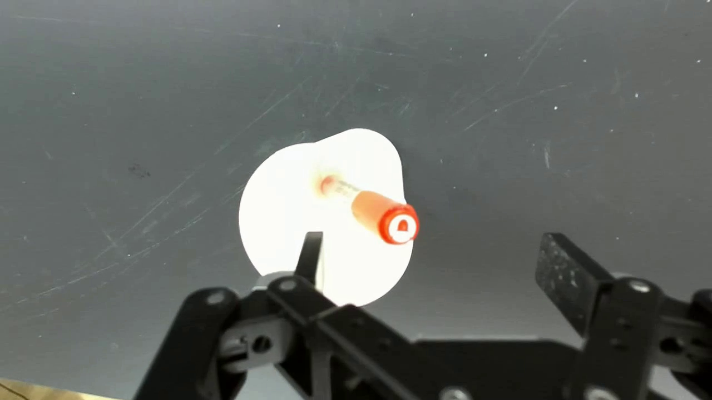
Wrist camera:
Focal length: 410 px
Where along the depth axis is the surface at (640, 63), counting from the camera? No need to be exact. 0.24m
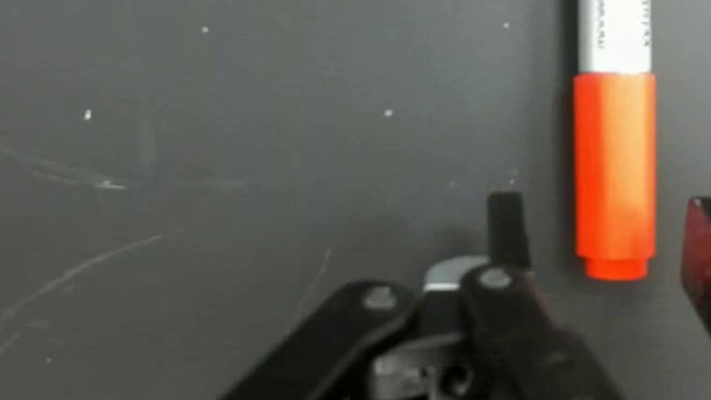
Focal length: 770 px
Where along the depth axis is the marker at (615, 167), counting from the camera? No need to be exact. 0.17m
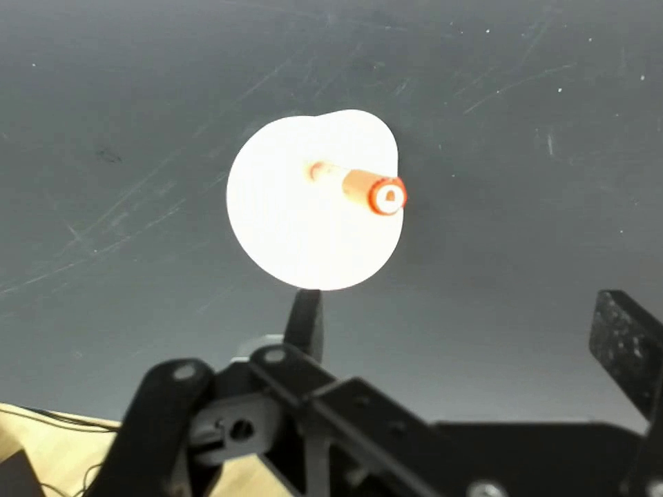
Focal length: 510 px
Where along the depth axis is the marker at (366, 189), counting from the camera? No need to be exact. 0.22m
